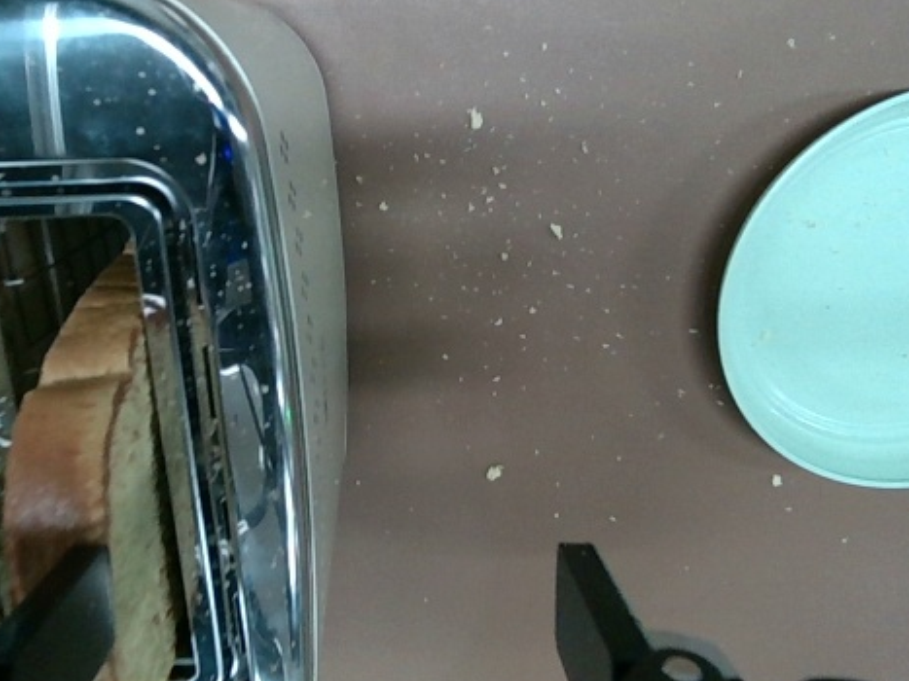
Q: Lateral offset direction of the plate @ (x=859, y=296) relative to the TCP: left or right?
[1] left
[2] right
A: [2]
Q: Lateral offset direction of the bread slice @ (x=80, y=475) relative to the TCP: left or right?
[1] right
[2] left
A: [2]
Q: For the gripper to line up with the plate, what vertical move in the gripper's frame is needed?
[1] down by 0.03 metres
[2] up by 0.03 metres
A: [2]
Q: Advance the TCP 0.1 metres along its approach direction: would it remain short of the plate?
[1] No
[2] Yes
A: [2]
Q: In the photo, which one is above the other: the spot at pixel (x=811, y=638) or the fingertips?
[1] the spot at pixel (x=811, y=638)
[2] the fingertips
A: [2]
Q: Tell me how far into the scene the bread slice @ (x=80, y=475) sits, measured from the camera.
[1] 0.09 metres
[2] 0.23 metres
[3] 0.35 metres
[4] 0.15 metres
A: [4]
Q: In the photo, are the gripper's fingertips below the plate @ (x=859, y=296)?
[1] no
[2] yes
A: [2]
